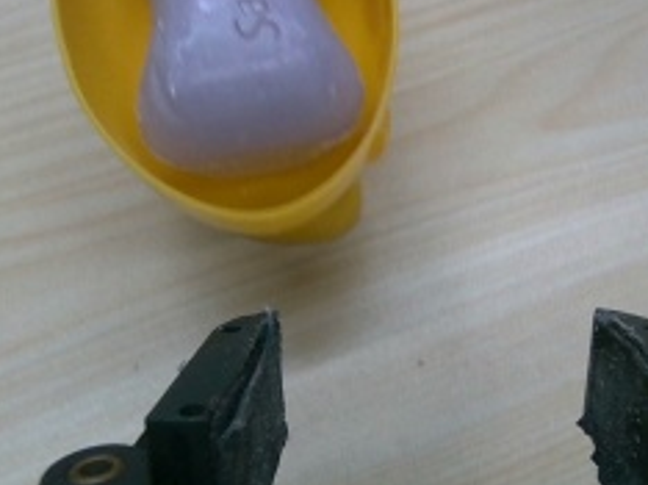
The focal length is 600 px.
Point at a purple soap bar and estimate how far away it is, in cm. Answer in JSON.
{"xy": [250, 95], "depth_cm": 12.2}
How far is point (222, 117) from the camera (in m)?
0.12
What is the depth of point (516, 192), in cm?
18.7
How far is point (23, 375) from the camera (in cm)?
15.7
